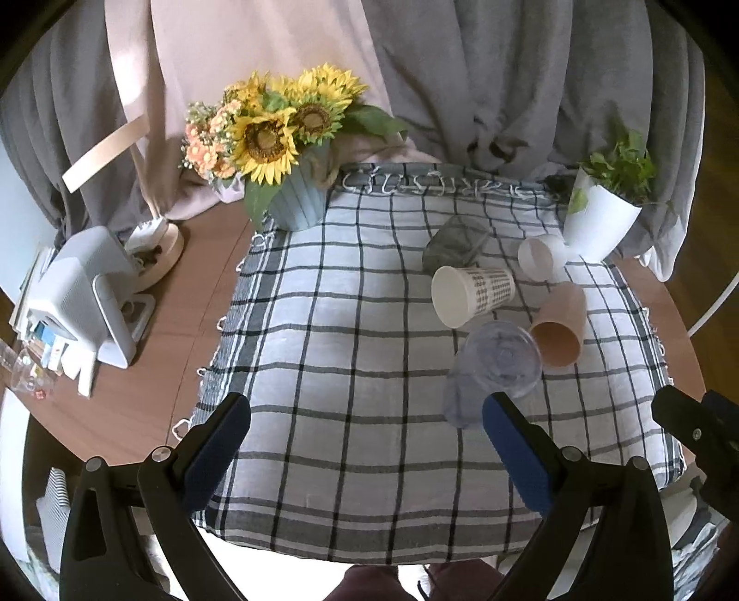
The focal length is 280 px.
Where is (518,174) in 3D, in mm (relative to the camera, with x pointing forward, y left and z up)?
(471, -313, 287)

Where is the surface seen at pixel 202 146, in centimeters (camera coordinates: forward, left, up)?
(25.3, 19.5, 20.0)

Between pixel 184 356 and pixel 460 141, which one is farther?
pixel 460 141

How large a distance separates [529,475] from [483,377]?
12.7 cm

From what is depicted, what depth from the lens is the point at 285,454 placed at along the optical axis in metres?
0.263

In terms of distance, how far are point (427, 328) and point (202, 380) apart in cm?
29.9

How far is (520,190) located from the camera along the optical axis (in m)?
0.497

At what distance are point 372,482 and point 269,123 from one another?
1.294 feet

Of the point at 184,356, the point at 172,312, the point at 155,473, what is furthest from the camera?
the point at 172,312

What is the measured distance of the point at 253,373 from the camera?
0.318 m

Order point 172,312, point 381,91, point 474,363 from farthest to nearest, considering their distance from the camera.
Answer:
point 381,91 → point 172,312 → point 474,363

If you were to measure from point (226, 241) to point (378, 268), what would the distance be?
300mm

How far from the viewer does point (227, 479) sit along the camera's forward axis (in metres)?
0.243

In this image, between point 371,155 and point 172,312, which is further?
point 371,155

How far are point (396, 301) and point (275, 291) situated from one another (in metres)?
0.172

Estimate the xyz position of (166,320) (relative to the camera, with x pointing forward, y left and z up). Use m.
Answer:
(0.376, 0.322, -0.011)

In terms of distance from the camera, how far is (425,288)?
1.256 feet

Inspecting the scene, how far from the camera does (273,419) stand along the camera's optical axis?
285 mm

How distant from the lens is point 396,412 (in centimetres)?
28.7

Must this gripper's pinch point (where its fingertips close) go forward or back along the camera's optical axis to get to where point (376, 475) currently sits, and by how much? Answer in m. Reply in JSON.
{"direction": "forward", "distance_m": 0.119}

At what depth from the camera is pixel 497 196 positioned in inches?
19.80

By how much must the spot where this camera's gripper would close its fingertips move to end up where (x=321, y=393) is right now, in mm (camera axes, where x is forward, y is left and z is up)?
(172, 49, -53)

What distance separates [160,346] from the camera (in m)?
0.348

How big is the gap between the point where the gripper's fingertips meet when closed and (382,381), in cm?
18.3

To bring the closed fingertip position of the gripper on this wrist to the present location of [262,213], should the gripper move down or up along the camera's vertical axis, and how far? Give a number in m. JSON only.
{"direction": "up", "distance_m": 0.161}

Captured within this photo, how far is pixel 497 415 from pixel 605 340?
1.266 feet
